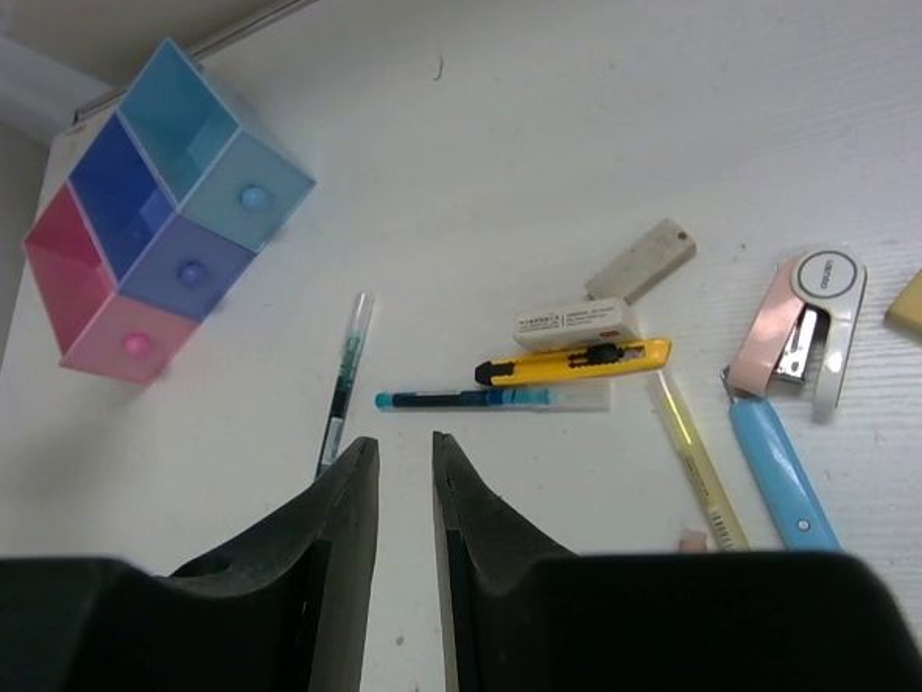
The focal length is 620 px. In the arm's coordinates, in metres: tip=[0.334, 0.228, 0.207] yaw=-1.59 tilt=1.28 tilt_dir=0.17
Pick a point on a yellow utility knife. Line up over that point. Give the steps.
Yellow utility knife: at (605, 360)
Spot straight below the gripper: (616, 517)
Offset right in the picture: about 0.007 m
Offset up in the picture: about 0.074 m
Picture right, in the arm's axes = (cos(yaw), sin(yaw)) = (cos(-1.59), sin(-1.59)) = (-0.019, -1.000)
Picture up, in the arm's axes = (-sin(yaw), cos(yaw)) = (1.000, -0.019)
Move = offset right * picture right + offset up * picture up = 0.007 * (-0.019, -1.000) + 0.074 * (1.000, -0.019) = (0.074, -0.008) m
Goal = tip + move = (0.334, 0.228) + (0.074, -0.008) = (0.408, 0.220) m
Length of the move = sqrt(0.074^2 + (-0.008)^2) = 0.074 m
Already lined up (within 0.02 m)? 0.074 >= 0.02, so no
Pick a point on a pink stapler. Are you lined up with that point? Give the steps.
Pink stapler: at (823, 279)
Spot straight below the gripper: (616, 517)
Offset right in the picture: about 0.102 m
Offset up in the picture: about 0.085 m
Picture right, in the arm's axes = (cos(yaw), sin(yaw)) = (cos(-1.59), sin(-1.59)) = (-0.019, -1.000)
Picture up, in the arm's axes = (-sin(yaw), cos(yaw)) = (1.000, -0.019)
Move = offset right * picture right + offset up * picture up = 0.102 * (-0.019, -1.000) + 0.085 * (1.000, -0.019) = (0.083, -0.104) m
Goal = tip + move = (0.334, 0.228) + (0.083, -0.104) = (0.417, 0.124) m
Length of the move = sqrt(0.083^2 + (-0.104)^2) = 0.133 m
Lined up (within 0.02 m)? 0.133 >= 0.02, so no
